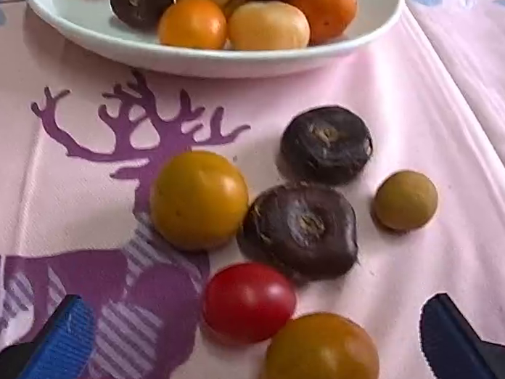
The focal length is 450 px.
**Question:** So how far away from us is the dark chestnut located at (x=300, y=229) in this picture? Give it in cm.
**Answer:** Roughly 16.5 cm from the viewpoint.

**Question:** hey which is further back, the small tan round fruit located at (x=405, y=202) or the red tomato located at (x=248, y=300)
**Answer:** I think the small tan round fruit.

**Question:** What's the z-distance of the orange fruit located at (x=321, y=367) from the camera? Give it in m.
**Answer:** 0.121 m or so.

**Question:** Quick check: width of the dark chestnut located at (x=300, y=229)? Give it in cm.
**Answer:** My estimate is 4.4 cm.

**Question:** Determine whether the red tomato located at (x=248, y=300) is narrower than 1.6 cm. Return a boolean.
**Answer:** False

